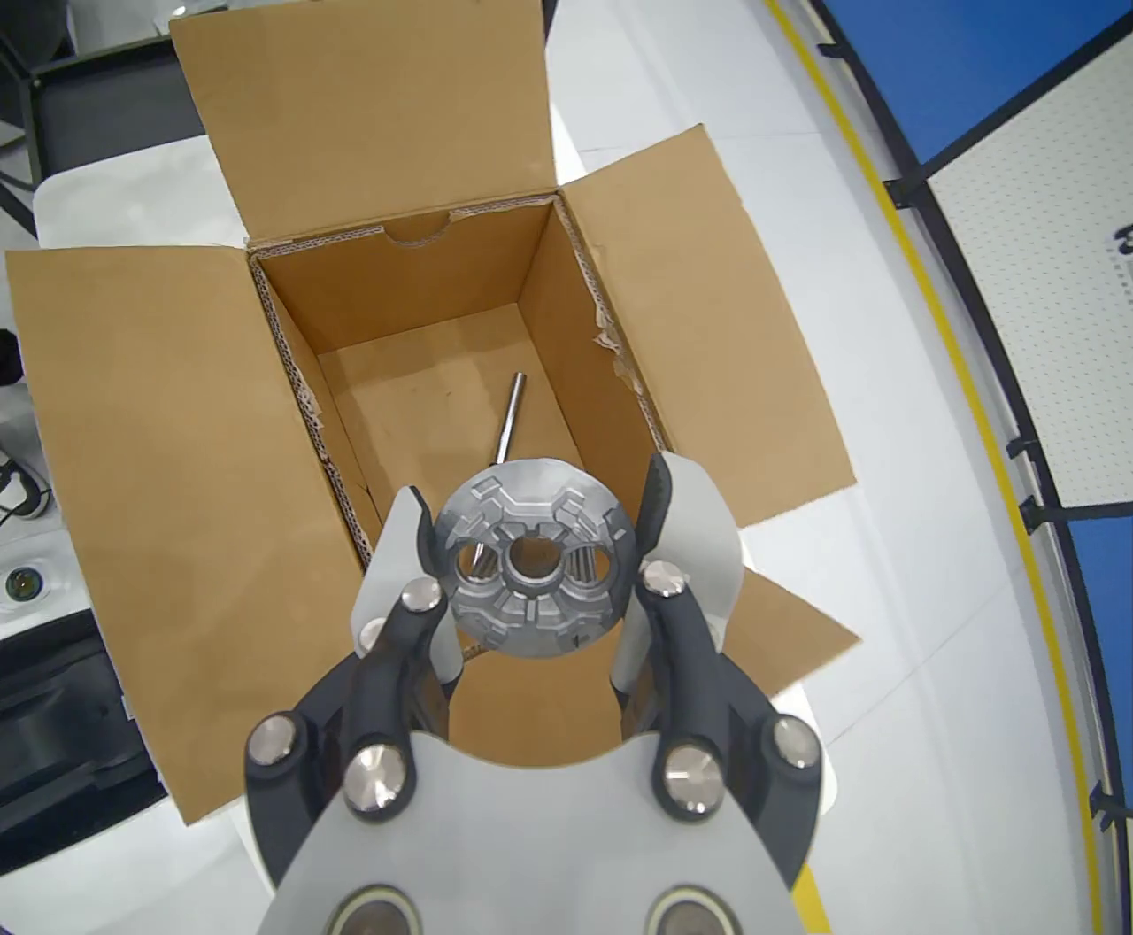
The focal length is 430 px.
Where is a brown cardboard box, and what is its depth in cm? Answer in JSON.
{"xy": [237, 413], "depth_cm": 23.9}
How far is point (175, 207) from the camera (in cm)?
40.8
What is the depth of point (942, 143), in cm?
150.1
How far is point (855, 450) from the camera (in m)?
1.439
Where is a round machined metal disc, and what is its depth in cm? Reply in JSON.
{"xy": [536, 546], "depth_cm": 11.0}
